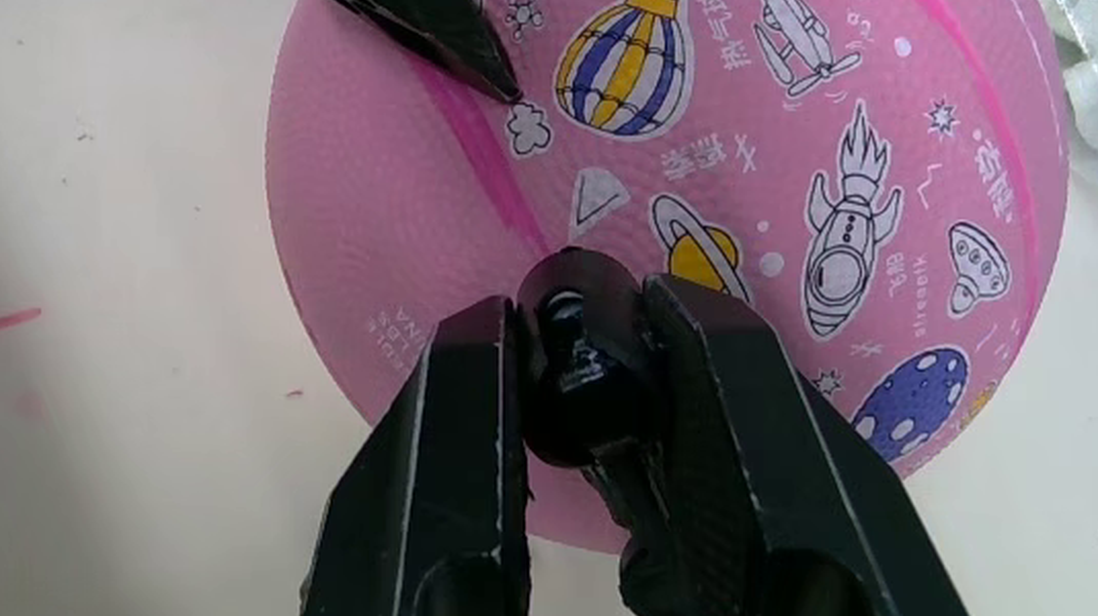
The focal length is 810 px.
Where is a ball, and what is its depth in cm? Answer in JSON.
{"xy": [772, 31], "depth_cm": 10.7}
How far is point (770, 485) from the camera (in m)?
0.064
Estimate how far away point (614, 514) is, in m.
0.098
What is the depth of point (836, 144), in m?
0.106
